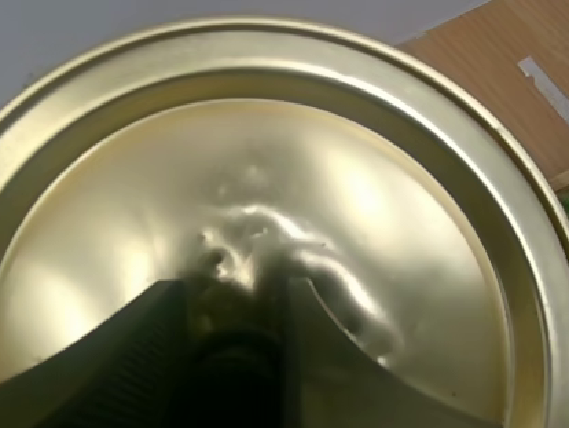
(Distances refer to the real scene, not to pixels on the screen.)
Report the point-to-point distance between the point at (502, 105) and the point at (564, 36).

roughly 78 mm

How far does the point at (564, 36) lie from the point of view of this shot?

roughly 381 mm

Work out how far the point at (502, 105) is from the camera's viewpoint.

roughly 367 mm

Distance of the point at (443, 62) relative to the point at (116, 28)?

roughly 234 mm

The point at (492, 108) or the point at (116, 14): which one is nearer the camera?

the point at (116, 14)

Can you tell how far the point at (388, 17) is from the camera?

roughly 367 mm

